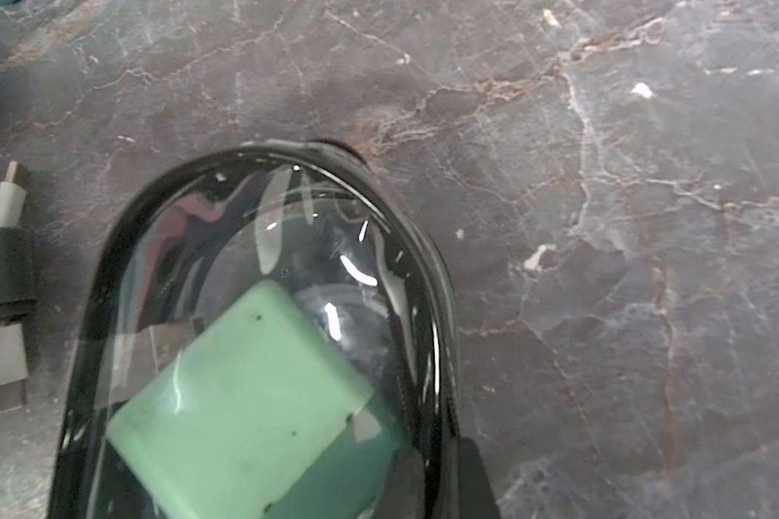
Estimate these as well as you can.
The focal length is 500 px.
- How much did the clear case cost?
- I can't tell what the case cost from a photo.
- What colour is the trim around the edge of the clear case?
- The trim around the clear case is black.
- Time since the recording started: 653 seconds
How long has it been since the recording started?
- It has been 653 seconds since the recording started.
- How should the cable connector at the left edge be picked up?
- Gently, by its plastic body.
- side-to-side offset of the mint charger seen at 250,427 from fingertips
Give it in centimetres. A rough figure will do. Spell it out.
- left: three centimetres
